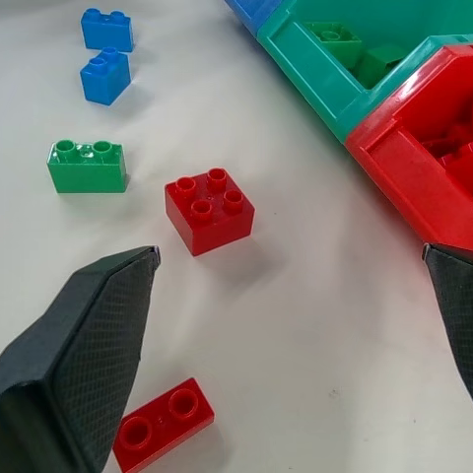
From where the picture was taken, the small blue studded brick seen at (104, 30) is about 258 millimeters away.
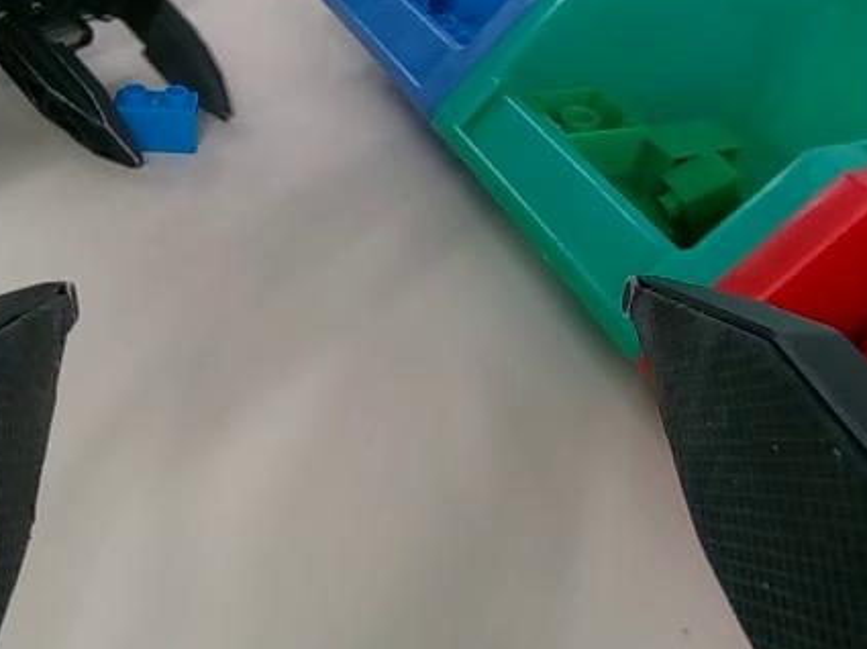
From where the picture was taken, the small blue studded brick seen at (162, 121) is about 300 millimeters away.
